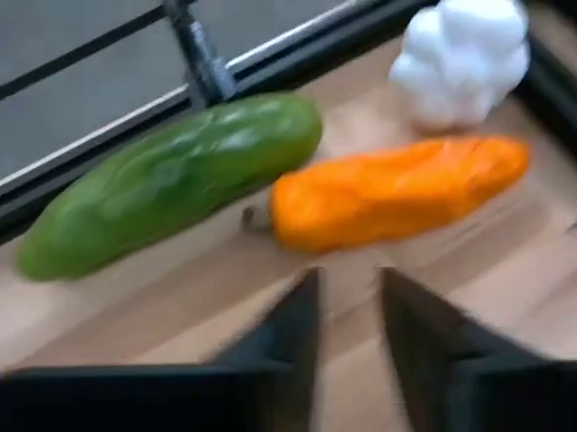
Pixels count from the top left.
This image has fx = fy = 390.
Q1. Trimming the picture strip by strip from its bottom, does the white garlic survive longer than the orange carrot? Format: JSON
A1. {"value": "yes"}

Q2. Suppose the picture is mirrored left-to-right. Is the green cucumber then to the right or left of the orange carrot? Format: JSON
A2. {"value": "right"}

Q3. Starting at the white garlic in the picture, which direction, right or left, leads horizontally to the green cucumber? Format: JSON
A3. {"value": "left"}

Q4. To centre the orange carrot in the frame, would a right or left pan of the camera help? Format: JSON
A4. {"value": "right"}

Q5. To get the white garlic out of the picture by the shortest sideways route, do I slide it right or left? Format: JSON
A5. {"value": "right"}

